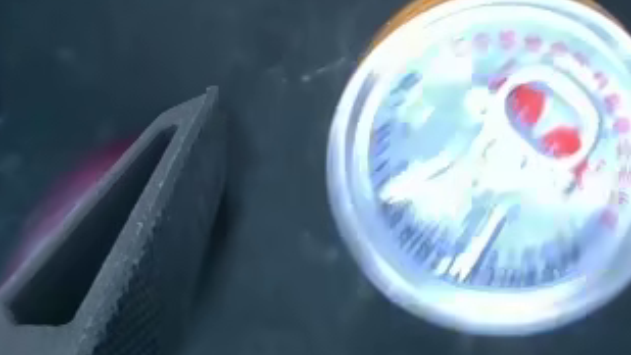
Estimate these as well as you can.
**So is point x=248, y=337 further from the camera than 42 centimeters, would you say?**
Nope.

**What distance is point x=241, y=260 from the camera at in cm?**
22.0 centimeters.

**What depth would a depth sensor at the camera report for point x=101, y=107 in cm?**
21.9 centimeters.

**How far are point x=43, y=13 and point x=107, y=15 from each other in cm?**
2.0 centimeters.

**Checking: how far is point x=248, y=337 from point x=101, y=107 in cm?**
8.7 centimeters.

**please estimate depth for point x=139, y=325
In cm, please.**
9.2 centimeters.

**Please verify whether the lens is less than 17 centimeters from point x=43, y=13.**
Nope.

**Distance from point x=241, y=260 to point x=139, y=325 in cm?**
12.8 centimeters.

